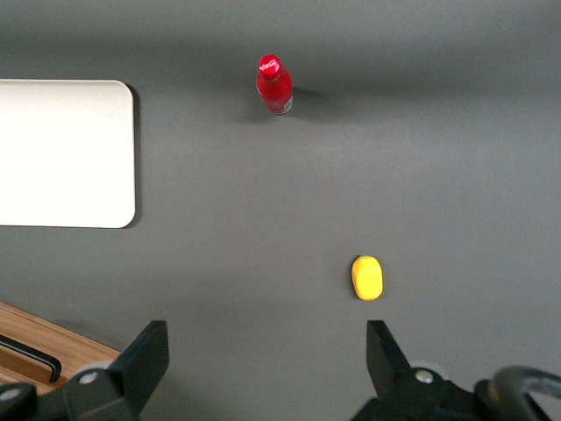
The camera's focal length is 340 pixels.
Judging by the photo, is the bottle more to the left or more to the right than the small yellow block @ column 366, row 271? left
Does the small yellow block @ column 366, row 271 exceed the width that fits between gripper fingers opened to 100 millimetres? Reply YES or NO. NO
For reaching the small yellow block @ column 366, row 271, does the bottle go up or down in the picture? down
